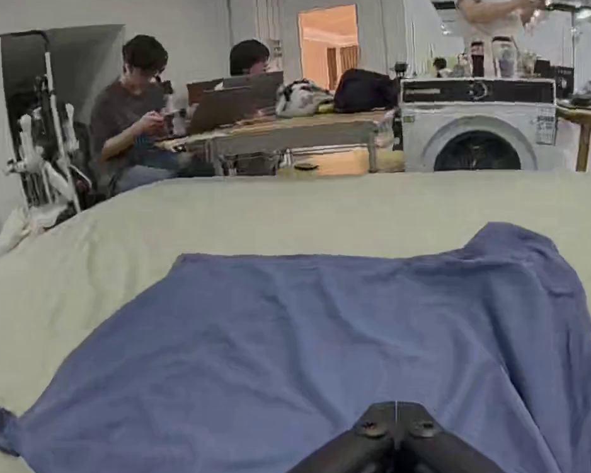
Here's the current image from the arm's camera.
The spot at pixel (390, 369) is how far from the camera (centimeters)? It's 30.8cm away.
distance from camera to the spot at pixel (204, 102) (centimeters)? Maybe 139.0cm.
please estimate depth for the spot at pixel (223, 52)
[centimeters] 596.6cm from the camera.
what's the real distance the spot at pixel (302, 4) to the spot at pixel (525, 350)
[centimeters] Best guess: 693.6cm.
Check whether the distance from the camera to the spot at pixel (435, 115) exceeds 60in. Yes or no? no
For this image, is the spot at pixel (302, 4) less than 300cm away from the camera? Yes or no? no
